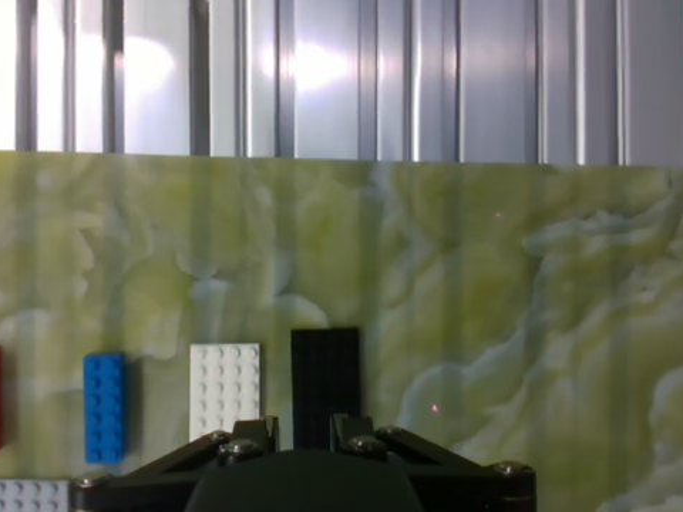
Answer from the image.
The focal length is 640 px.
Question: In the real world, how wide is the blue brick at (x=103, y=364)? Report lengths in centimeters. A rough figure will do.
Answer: 2 cm

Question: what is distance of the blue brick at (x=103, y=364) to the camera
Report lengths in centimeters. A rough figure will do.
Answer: 29 cm

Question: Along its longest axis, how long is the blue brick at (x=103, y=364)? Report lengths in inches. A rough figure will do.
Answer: 2 in

